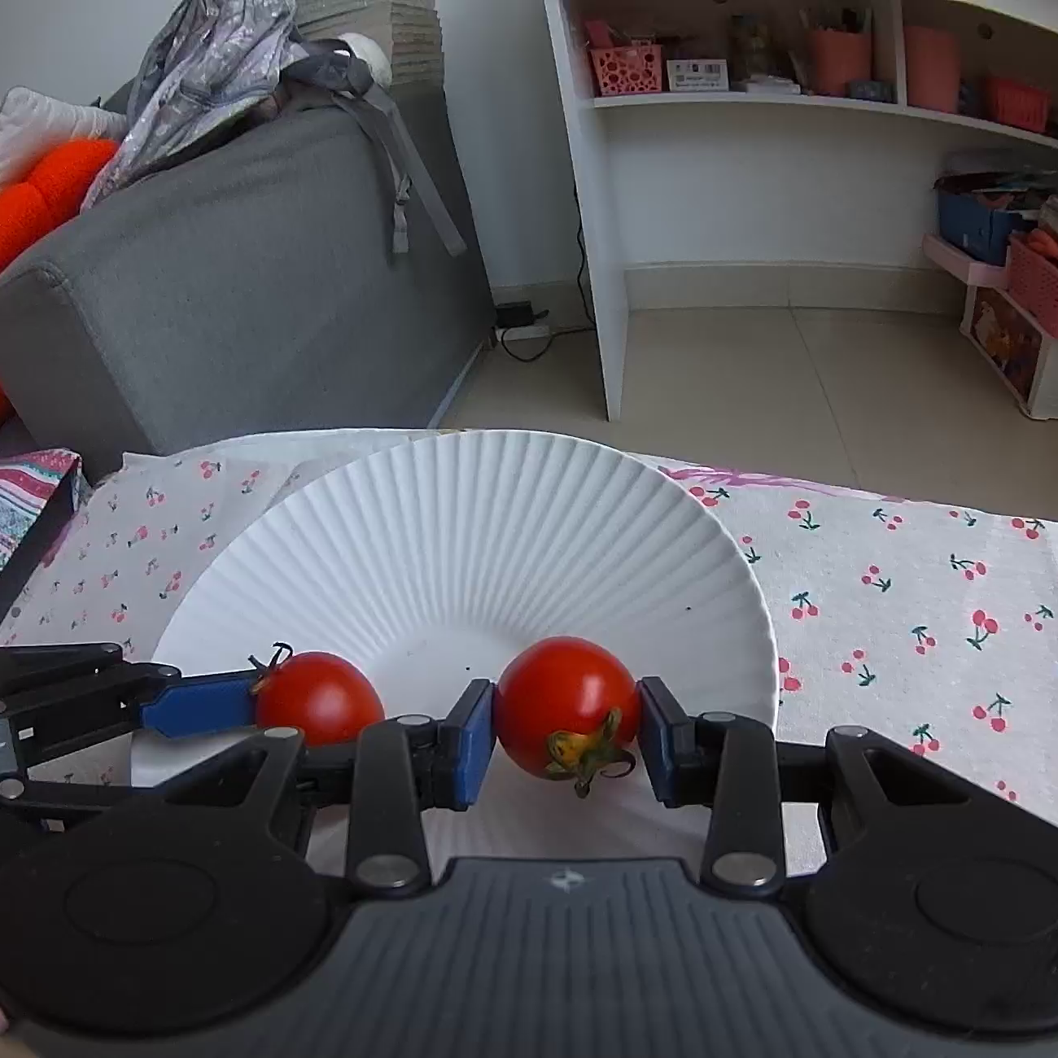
Prompt: Before grasping, the arm should get the pink basket at pixel (1047, 288) into the image centre. Should the camera yaw right or left?
Response: right

Prompt: Which way, left or right, is the wrong direction to pan the camera to centre the pink basket at pixel (1047, 288)?
Response: left

